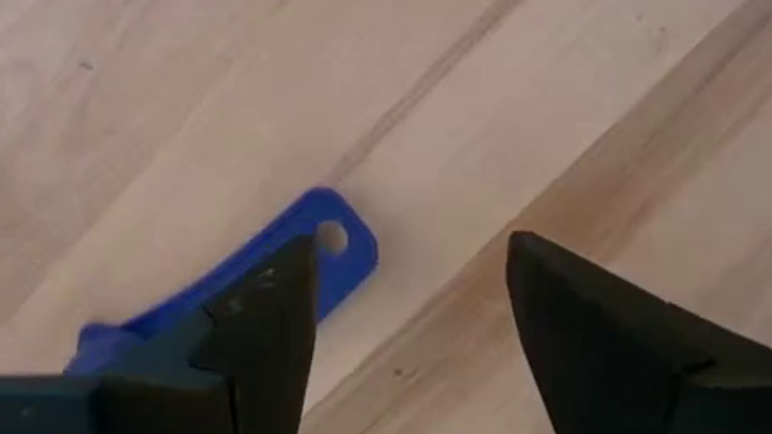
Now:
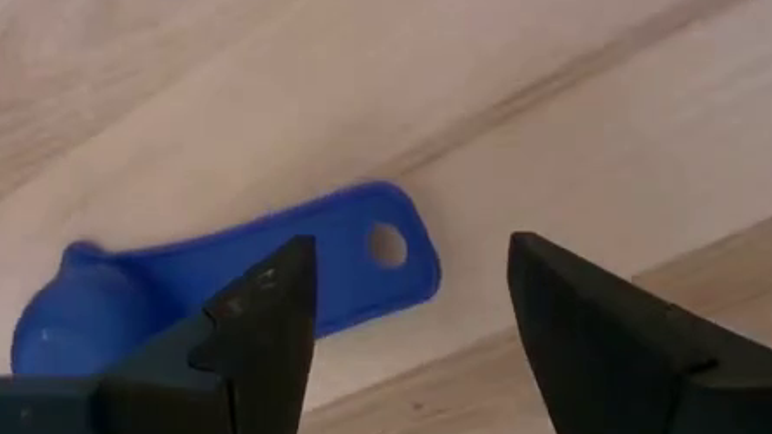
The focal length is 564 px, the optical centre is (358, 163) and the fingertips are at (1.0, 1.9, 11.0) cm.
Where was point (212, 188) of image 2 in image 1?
[192, 242]
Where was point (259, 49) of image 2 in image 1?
[203, 123]
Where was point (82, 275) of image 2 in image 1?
[97, 345]
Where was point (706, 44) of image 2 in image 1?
[513, 31]
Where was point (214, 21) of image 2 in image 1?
[164, 113]
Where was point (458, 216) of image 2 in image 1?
[383, 202]
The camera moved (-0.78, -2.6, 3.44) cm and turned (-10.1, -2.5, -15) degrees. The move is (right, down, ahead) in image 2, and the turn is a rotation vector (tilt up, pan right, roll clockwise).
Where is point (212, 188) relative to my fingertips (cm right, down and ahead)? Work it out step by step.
Match in image 1: (192, 242)
Lens distortion: small
Corrected for the turn = (192, 242) rotated by (10.1, 2.5, 15) degrees = (217, 101)
Shift in y = 101 - 188 = -87 px
Pixels from centre = 101 - 163 = -62 px
Depth = (focal length * move down - pixels from centre * move ahead) / shift = (564 * (-2.6) - (-62) * 3.44) / (-87) = (-1466.4 - (-213.28)) / (-87) = -1253.12 / (-87) = 14.4 cm
Right of the camera = (x - centre x) * depth / focal length = (212 - 358) * 14.4 / 564 = -3.7 cm
Down from the camera = (y - centre y) * depth / focal length = (188 - 163) * 14.4 / 564 = 0.6 cm
Offset = (right, down, depth) - fingertips = (-3.7, 0.6, 14.4) - (1.0, 1.9, 11.0) = (-4.7, -1.3, 3.4) cm
Between the fingers? no
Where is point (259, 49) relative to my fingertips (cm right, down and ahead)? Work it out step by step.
Match in image 1: (203, 123)
Lens distortion: small
Corrected for the turn = (203, 123) rotated by (10.1, 2.5, 15) degrees = (253, -14)
Shift in y = -14 - 49 = -63 px
Pixels from centre = -14 - 163 = -177 px
Depth = (focal length * move down - pixels from centre * move ahead) / shift = (564 * (-2.6) - (-177) * 3.44) / (-63) = (-1466.4 - (-608.88)) / (-63) = -857.52 / (-63) = 13.6 cm
Right of the camera = (x - centre x) * depth / focal length = (259 - 358) * 13.6 / 564 = -2.4 cm
Down from the camera = (y - centre y) * depth / focal length = (49 - 163) * 13.6 / 564 = -2.7 cm
Offset = (right, down, depth) - fingertips = (-2.4, -2.7, 13.6) - (1.0, 1.9, 11.0) = (-3.4, -4.6, 2.6) cm
Between the fingers? no
